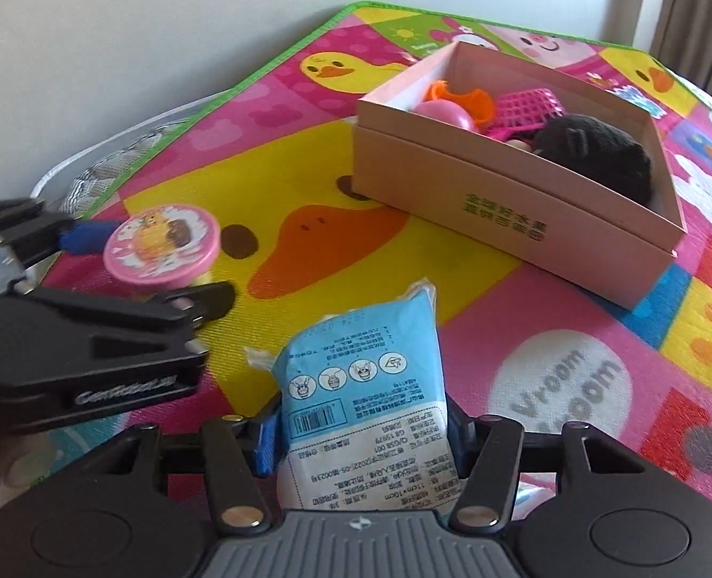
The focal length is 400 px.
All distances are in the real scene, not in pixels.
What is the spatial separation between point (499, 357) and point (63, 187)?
43.6cm

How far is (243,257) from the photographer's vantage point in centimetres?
21.9

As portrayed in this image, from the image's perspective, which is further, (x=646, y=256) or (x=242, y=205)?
(x=242, y=205)

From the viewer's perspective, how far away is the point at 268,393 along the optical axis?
17.1 cm

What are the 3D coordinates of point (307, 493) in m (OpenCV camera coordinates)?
(-0.014, 0.058, 0.102)

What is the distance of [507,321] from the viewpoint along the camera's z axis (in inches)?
7.69

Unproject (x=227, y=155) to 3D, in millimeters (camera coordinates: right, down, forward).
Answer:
(-98, -103, 284)

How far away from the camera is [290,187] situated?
0.859 feet

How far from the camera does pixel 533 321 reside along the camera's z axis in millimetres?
194

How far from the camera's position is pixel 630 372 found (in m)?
0.17

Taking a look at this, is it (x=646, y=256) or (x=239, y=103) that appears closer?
(x=646, y=256)

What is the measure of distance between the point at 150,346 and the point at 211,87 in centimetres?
48.2

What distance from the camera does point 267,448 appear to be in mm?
98

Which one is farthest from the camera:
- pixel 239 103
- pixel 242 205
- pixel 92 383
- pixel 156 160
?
pixel 239 103

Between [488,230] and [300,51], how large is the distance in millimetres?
348

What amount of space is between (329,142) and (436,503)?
0.27 meters

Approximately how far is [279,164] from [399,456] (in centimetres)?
23.3

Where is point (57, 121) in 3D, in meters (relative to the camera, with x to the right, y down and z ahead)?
(-0.382, -0.220, 0.371)

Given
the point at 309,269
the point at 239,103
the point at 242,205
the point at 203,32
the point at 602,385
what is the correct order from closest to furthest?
the point at 602,385 → the point at 309,269 → the point at 242,205 → the point at 239,103 → the point at 203,32

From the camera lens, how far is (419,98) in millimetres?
289

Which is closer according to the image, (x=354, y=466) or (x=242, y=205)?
(x=354, y=466)

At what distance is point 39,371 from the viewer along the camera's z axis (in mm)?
81

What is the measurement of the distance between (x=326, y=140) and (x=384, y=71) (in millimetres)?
185
